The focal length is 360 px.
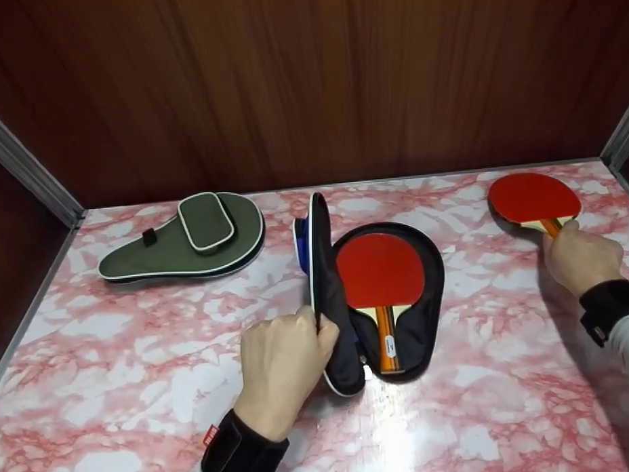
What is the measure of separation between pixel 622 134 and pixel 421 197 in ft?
1.47

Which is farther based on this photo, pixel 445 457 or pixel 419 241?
pixel 419 241

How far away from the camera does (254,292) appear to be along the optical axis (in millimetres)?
622

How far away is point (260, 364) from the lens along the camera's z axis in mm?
393

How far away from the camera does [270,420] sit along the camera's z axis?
14.35 inches

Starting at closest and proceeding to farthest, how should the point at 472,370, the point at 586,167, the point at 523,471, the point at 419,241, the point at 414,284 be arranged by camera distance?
the point at 523,471
the point at 472,370
the point at 414,284
the point at 419,241
the point at 586,167

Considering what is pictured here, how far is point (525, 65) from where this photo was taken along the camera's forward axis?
607 millimetres

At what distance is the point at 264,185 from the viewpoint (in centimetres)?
79.9

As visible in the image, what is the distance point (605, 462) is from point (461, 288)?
10.98 inches

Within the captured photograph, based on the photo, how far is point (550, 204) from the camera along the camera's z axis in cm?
59.9

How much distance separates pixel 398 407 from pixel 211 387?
0.879 ft

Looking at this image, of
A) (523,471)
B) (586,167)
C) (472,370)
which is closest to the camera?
(523,471)

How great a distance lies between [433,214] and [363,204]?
0.457ft

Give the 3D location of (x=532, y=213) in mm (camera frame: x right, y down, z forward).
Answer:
(384, -39, 593)

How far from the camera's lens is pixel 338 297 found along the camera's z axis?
1.654 feet

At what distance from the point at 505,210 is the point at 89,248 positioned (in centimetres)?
78.8

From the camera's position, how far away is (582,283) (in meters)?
0.43

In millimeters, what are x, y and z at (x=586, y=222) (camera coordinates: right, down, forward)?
(504, -25, 610)

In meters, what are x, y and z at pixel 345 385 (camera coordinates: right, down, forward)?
(0.040, 0.193, 0.458)

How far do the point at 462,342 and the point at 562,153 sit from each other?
1.708 feet

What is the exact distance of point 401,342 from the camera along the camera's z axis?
520 millimetres

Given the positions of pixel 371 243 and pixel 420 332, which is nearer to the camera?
pixel 420 332
